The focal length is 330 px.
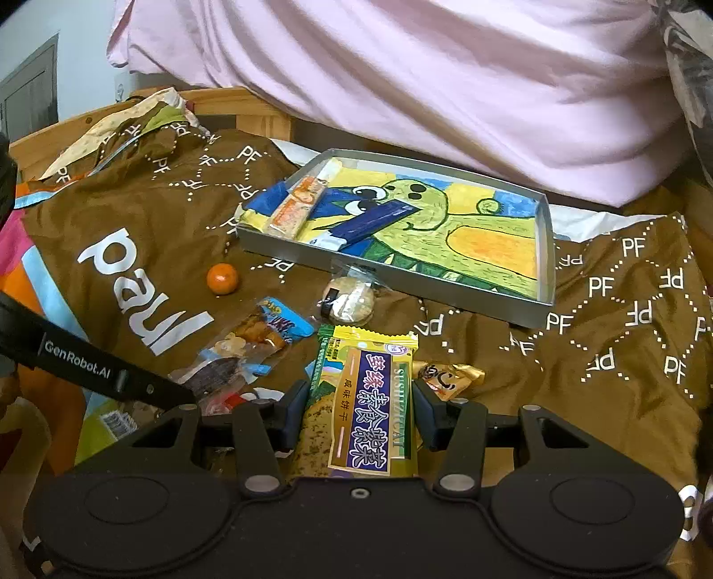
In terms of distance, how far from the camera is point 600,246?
0.343m

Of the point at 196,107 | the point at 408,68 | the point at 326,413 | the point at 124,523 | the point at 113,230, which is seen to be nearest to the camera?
the point at 124,523

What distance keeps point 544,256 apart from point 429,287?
161 mm

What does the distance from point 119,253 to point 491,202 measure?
48.5cm

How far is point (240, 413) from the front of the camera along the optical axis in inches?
3.37

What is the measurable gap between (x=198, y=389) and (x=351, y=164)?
433 mm

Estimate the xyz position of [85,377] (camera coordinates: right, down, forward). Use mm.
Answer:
(-107, 27, 95)

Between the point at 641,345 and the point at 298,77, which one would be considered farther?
the point at 298,77

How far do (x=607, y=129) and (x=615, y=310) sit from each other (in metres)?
0.322

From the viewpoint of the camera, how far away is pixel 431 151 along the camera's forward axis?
46.5 centimetres

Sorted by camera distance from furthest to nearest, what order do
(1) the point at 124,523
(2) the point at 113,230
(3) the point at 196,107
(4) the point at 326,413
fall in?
(3) the point at 196,107
(2) the point at 113,230
(4) the point at 326,413
(1) the point at 124,523

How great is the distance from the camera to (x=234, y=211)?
0.404m

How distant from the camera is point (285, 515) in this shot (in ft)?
0.154

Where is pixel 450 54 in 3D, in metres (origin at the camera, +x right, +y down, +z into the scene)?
(0.140, -0.393, 0.393)

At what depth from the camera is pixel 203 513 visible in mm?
43

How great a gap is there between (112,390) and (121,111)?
0.584 meters

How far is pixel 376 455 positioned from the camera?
0.367 ft

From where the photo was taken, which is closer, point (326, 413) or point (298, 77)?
point (326, 413)

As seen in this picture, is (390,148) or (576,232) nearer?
(576,232)

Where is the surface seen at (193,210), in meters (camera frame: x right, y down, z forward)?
(-0.214, -0.124, 0.376)

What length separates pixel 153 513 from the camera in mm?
40

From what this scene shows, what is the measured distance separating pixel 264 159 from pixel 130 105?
41.4cm

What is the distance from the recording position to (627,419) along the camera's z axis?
20.7 centimetres
